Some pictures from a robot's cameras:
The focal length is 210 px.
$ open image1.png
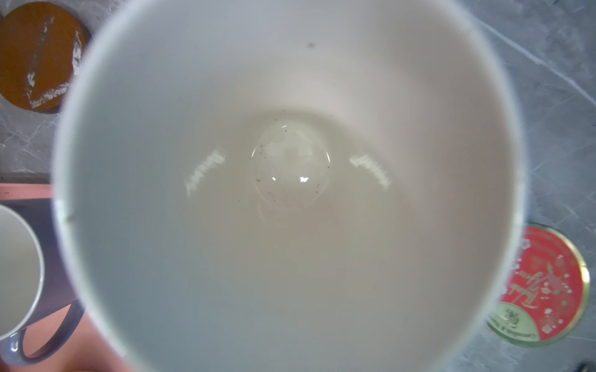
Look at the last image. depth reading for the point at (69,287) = 0.156 m
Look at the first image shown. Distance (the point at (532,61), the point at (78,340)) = 0.555 m
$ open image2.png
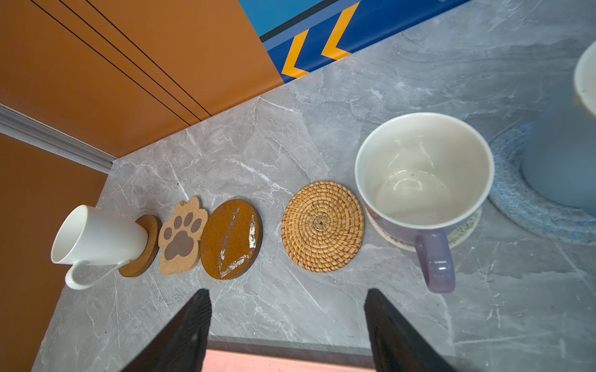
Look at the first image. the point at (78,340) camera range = 0.223 m
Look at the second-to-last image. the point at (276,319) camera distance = 0.074 m
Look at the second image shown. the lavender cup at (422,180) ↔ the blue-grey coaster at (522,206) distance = 0.078 m
